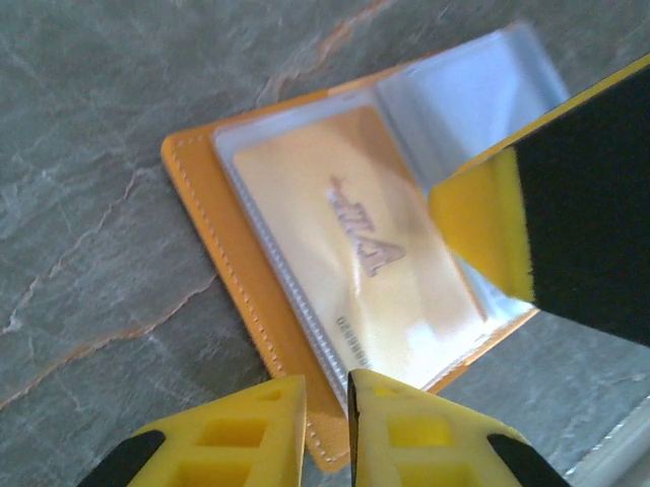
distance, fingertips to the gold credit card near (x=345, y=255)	4.2 centimeters
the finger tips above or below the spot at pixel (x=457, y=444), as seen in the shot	above
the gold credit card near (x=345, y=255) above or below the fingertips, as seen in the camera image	above
